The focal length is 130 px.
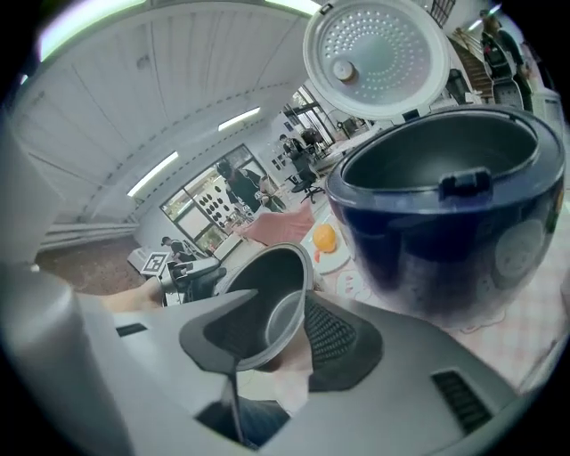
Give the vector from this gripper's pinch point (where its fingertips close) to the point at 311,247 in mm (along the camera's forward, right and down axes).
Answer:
(345, 100, 21)

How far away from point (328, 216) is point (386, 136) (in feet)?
1.24

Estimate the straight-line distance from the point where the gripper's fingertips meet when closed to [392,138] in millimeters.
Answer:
281

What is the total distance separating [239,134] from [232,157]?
2.849 feet

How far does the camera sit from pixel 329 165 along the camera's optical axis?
3842mm

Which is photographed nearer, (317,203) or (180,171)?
(317,203)

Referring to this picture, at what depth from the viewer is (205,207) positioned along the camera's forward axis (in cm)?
390.1

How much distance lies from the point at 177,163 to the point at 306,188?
343.4cm

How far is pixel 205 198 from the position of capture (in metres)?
3.89

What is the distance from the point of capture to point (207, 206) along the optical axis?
394.3 centimetres

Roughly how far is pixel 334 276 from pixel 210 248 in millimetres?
4519

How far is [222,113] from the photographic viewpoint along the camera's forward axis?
2.33m

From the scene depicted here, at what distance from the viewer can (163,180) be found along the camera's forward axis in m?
2.89

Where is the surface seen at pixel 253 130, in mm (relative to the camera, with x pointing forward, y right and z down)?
(4175, -1105, -3416)

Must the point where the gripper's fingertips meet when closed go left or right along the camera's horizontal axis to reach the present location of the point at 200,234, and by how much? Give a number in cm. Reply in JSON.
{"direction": "left", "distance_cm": 263.2}

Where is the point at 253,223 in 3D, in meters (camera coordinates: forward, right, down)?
(1.089, -0.254, -0.013)

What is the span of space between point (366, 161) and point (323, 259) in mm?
272

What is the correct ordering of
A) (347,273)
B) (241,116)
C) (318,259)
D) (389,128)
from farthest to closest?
(241,116) > (318,259) > (347,273) > (389,128)

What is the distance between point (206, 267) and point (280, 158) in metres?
4.54

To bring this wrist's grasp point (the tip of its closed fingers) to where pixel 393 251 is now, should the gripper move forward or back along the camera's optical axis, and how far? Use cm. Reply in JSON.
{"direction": "back", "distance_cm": 2.0}

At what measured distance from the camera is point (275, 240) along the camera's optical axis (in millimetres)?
1254

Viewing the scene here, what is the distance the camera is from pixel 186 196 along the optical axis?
11.759 ft

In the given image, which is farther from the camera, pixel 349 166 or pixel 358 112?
pixel 358 112

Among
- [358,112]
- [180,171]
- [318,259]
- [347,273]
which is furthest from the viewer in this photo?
[180,171]

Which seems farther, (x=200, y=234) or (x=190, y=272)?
(x=200, y=234)

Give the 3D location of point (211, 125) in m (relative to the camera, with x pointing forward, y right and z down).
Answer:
(2.493, -1.705, -2.361)

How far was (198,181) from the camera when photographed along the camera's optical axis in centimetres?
374.1
